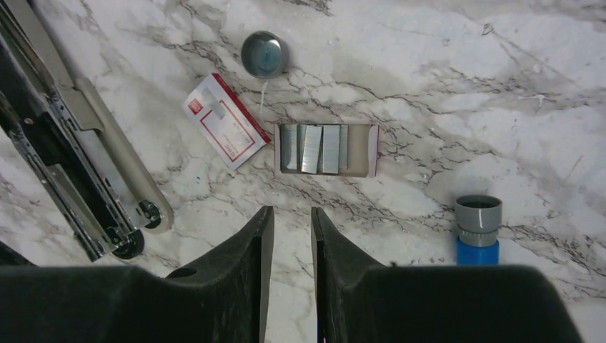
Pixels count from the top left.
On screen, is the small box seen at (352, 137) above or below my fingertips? Above
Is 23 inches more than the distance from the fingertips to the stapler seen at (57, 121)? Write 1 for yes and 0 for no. 1
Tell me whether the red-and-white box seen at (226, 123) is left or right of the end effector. Left
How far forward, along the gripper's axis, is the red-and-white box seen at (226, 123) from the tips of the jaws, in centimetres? 10.5 centimetres
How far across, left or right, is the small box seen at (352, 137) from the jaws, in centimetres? 4.1 centimetres right
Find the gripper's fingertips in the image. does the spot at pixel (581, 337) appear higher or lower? Lower
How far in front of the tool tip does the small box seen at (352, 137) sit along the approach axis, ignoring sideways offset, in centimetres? 8.7 centimetres
